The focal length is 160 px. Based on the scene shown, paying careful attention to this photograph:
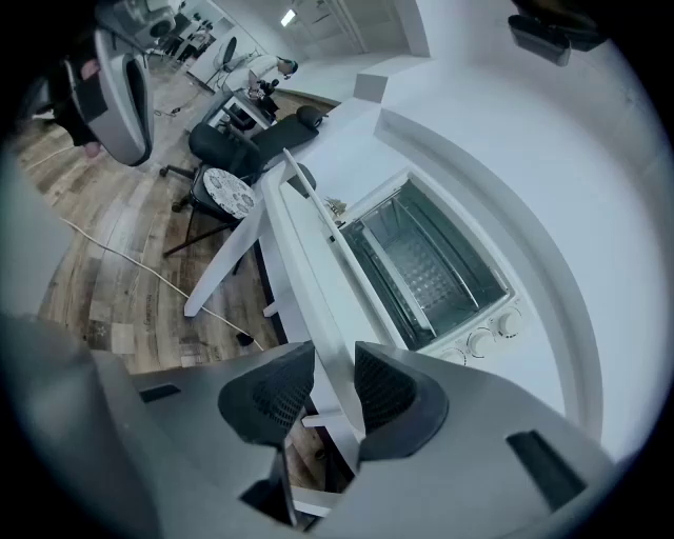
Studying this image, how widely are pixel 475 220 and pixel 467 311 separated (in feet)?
2.043

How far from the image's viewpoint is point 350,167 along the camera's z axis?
100.2 cm

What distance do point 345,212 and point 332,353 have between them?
0.336 m

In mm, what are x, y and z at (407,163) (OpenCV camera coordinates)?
(433, -628, 823)

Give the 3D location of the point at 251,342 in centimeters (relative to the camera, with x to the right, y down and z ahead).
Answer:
(-48.8, 44.0, 79.9)

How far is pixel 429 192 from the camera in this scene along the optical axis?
0.985 feet

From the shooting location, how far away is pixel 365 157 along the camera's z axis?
965 millimetres

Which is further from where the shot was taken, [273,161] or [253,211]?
[273,161]

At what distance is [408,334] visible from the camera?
0.294 metres

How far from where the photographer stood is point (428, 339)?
0.269 meters

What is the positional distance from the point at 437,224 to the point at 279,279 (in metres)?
0.992

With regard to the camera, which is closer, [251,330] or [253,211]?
[253,211]

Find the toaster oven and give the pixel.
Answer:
[437,262]

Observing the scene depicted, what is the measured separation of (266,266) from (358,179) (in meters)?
0.911

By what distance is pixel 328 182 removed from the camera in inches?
41.72

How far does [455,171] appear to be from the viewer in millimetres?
682

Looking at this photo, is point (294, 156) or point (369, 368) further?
point (294, 156)

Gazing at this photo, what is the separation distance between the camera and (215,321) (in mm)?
694
